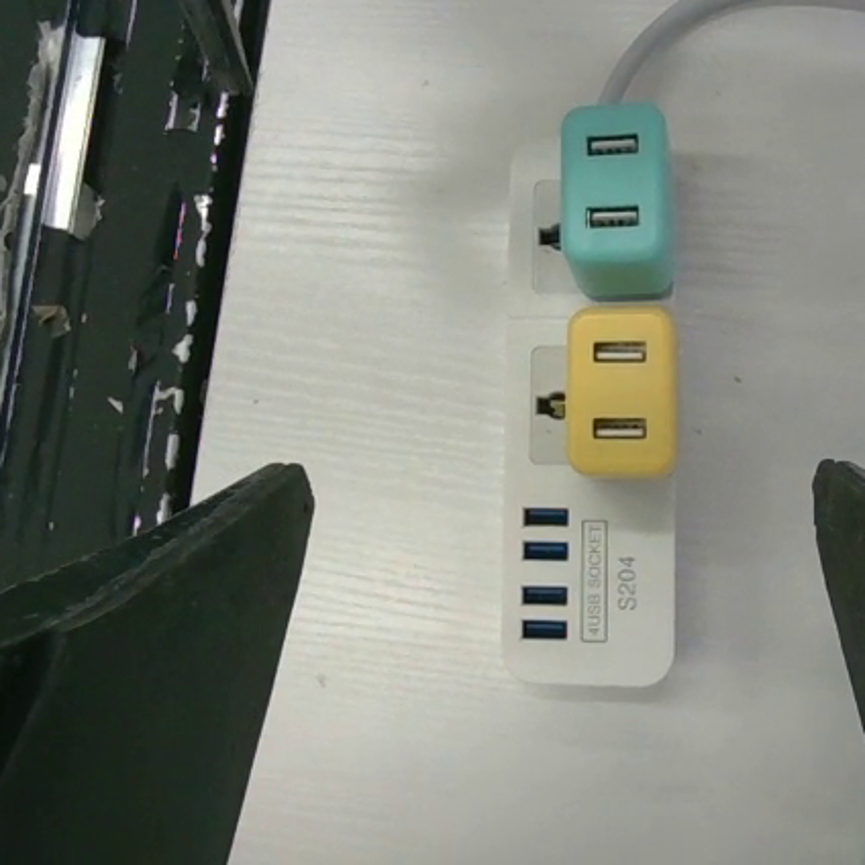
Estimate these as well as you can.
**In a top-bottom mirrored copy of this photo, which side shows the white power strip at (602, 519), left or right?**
right

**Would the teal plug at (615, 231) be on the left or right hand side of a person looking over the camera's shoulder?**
right

